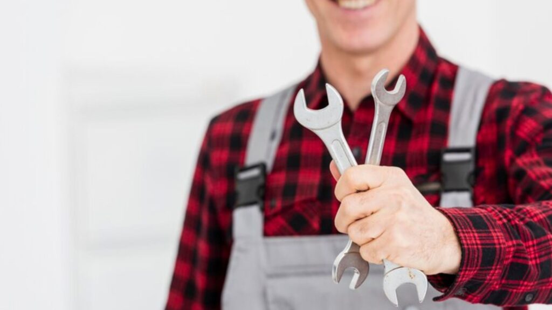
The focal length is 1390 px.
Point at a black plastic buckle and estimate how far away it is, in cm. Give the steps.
Position in the image: (250, 185)
Opposite edges: (246, 205), (256, 164)
Size in pixels = √((256 − 246)² + (205 − 164)²) = 42 px
Actual size ≈ 5.6 cm
Distance = focal length × actual size / size in pixels = 1390 × 5.6 / 42 = 185.3 cm
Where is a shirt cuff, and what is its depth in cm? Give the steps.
Position in the image: (474, 256)
Opposite edges: (466, 300), (481, 208)
Size in pixels = √((481 − 466)² + (300 − 208)²) = 93 px
Actual size ≈ 9.6 cm
Distance = focal length × actual size / size in pixels = 1390 × 9.6 / 93 = 143.5 cm
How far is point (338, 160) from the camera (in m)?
1.365
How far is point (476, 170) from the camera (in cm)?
169.8
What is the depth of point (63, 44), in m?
2.431
